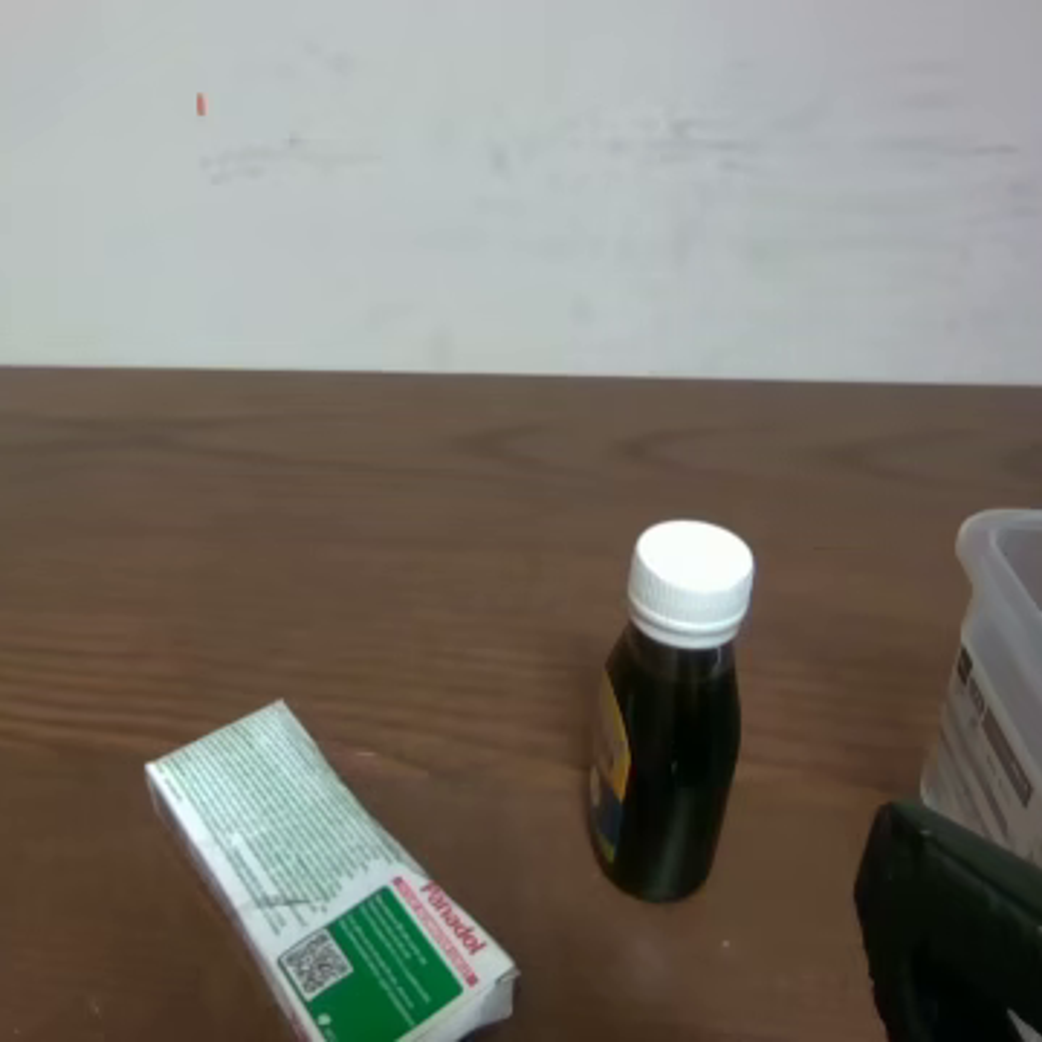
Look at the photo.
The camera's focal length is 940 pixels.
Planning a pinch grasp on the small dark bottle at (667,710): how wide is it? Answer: About 3.7 centimetres.
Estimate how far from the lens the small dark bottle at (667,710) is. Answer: I'd say 24.2 centimetres.
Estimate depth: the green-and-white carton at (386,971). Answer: I'd say 22.9 centimetres.
